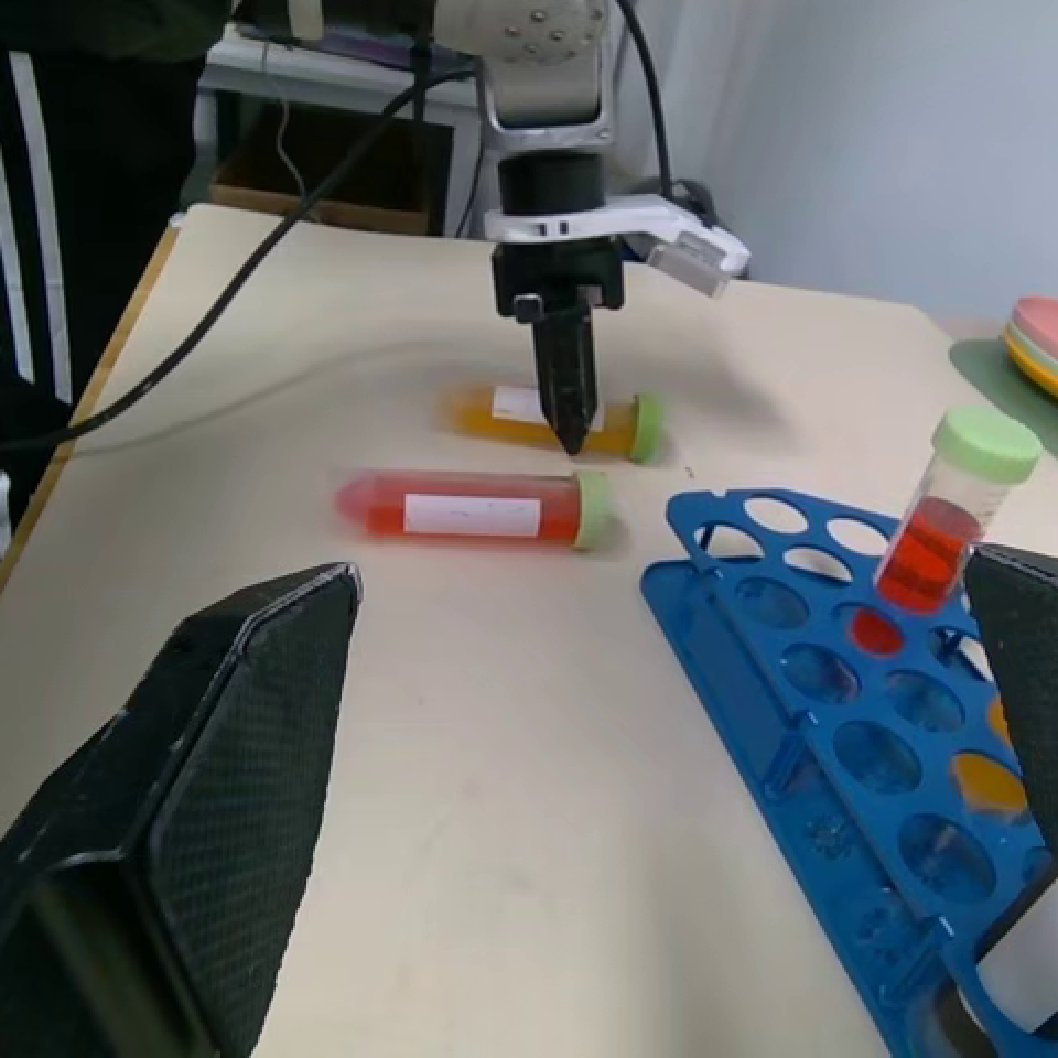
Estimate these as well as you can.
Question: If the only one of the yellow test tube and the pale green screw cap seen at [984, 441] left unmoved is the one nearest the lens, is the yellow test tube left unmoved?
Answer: no

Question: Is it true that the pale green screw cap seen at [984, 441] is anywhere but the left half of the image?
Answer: yes

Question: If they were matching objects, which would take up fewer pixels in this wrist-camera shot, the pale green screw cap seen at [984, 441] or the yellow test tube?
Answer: the yellow test tube

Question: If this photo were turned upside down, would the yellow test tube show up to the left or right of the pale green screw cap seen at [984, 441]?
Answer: right

